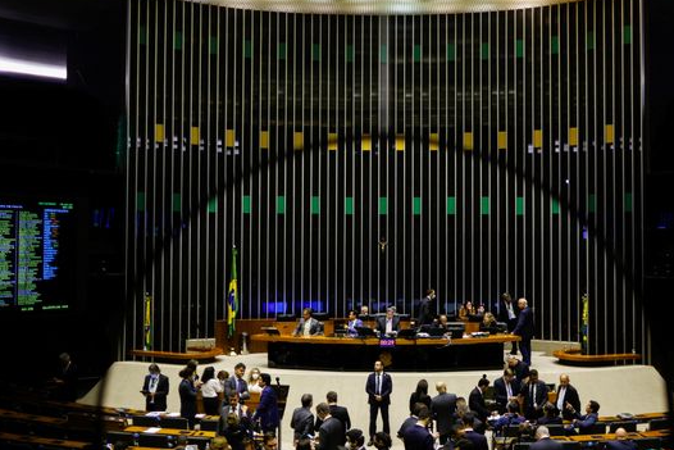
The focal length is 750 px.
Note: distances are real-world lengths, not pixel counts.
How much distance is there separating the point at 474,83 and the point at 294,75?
4.27m

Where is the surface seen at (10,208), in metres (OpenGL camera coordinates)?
(-5.76, 0.29, -13.70)

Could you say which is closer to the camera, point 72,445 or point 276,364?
point 72,445

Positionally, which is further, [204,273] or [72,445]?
[204,273]

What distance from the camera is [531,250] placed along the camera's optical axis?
55.8ft

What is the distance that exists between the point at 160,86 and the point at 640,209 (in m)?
10.8

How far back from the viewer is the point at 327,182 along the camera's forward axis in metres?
18.1

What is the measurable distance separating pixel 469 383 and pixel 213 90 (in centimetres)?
896

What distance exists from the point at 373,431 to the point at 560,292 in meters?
7.02

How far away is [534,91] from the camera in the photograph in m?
17.0

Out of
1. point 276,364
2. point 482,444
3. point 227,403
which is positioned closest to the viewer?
point 482,444

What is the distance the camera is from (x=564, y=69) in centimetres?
1674

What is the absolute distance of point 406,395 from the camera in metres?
12.6

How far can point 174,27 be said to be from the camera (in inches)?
675

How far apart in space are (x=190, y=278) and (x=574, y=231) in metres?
8.72

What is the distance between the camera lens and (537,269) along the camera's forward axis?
666 inches

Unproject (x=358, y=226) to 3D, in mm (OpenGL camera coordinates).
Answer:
(516, -31, -18071)

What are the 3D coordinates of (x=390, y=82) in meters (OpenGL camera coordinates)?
(1.27, 3.37, -17.83)

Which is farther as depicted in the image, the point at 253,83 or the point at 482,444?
the point at 253,83

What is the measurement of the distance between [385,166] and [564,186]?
435 cm

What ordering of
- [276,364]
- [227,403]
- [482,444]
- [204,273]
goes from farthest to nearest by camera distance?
[204,273]
[276,364]
[227,403]
[482,444]

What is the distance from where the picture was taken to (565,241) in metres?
16.6

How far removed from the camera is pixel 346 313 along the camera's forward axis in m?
17.9
